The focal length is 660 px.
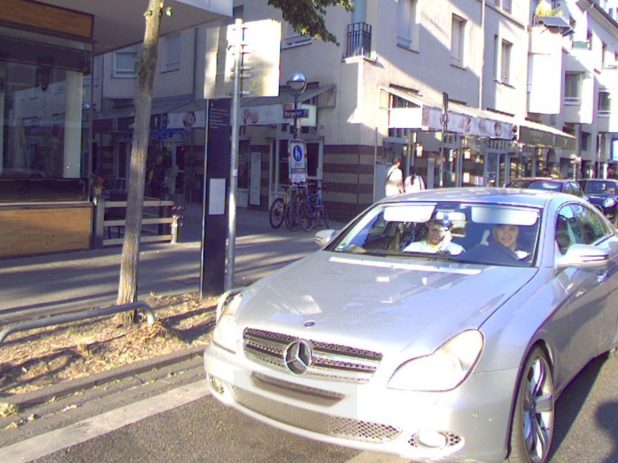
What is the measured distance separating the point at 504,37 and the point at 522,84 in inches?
111

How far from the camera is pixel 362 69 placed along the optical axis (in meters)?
17.5

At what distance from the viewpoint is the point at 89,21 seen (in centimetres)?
977

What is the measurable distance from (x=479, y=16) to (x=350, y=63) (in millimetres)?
8471

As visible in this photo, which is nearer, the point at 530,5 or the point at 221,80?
the point at 221,80

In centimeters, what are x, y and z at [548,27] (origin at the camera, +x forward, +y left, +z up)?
(2956, -1004, 842)

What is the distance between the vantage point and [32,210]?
9.21 meters

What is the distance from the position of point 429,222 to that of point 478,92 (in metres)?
19.8

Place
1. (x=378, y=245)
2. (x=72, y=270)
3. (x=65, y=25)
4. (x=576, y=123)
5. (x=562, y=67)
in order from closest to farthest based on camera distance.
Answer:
1. (x=378, y=245)
2. (x=72, y=270)
3. (x=65, y=25)
4. (x=562, y=67)
5. (x=576, y=123)

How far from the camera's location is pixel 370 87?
698 inches

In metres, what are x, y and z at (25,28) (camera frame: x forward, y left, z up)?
(8.87, 4.06, 2.80)

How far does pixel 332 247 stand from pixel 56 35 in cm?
686

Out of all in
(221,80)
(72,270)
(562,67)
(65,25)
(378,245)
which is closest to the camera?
(378,245)

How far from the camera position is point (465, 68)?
23195 millimetres

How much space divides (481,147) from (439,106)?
7107 mm

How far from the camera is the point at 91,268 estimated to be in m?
8.68

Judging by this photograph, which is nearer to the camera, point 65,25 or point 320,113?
point 65,25

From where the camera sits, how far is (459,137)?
78.6 feet

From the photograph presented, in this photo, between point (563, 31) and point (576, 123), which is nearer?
point (563, 31)

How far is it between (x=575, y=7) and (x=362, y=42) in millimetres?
21081

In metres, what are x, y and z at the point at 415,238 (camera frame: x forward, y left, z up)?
(5.85, -0.87, -0.04)

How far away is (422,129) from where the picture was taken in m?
20.7

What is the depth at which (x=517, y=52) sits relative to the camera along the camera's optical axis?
27738 mm
